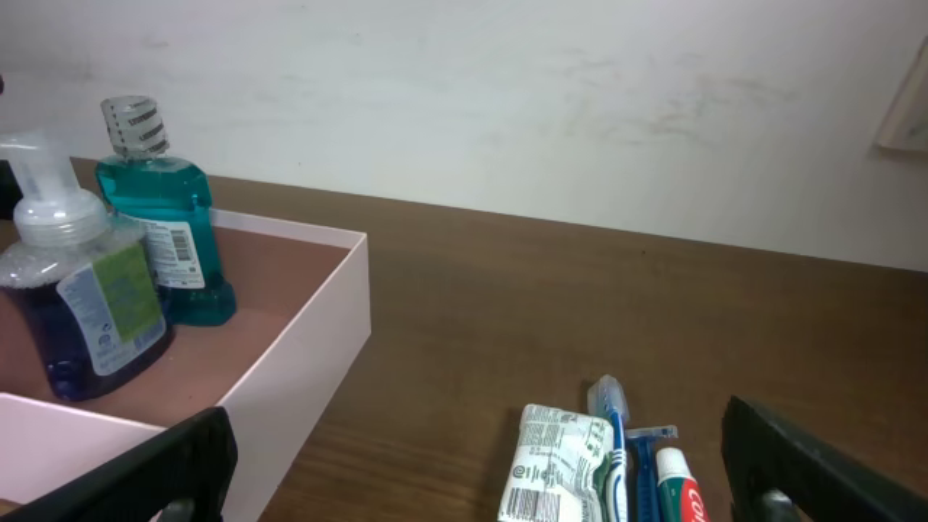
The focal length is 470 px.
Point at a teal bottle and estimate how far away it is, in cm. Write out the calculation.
Location: (152, 183)
Edge pixels: (109, 98), (225, 320)
Apparent span = √((225 - 109)² + (320 - 98)²) = 250 px
True span ≈ 17.5 cm
Distance = focal length × true span / apparent span = 470 × 17.5 / 250 = 32.9 cm
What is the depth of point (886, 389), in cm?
37.6
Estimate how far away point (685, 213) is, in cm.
58.7
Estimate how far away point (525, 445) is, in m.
0.26
